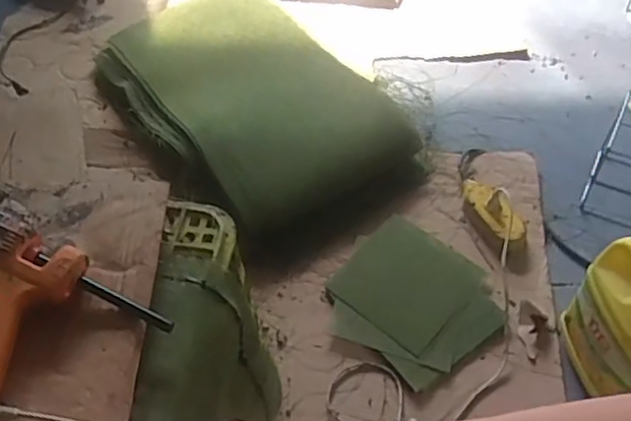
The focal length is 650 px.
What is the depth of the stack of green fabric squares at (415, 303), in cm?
94.7
